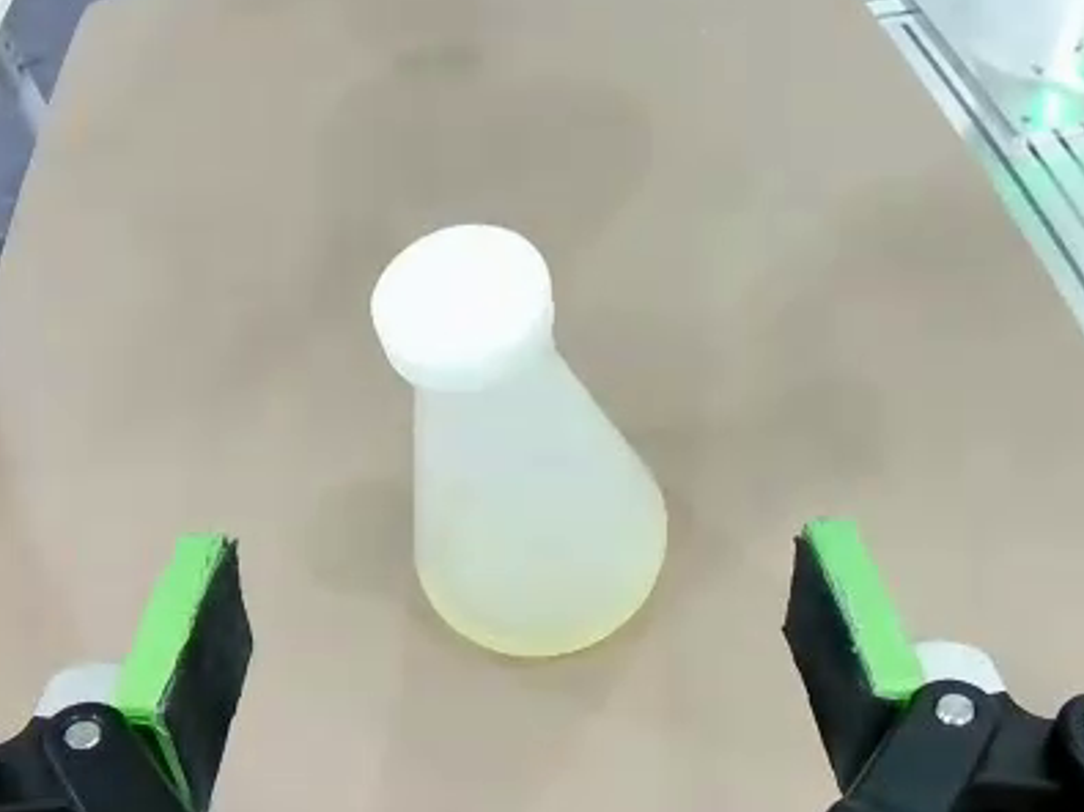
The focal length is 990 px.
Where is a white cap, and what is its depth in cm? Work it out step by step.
Pixel: (462, 300)
Opposite edges: (382, 347), (544, 266)
Span in pixels = √((544 − 382)² + (347 − 266)²) = 181 px
Physical span ≈ 5.0 cm
Distance from the camera = focal length × physical span / span in pixels = 990 × 5.0 / 181 = 27.3 cm
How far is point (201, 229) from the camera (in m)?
0.57
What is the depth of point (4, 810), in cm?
8.3
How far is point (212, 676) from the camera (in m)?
0.12
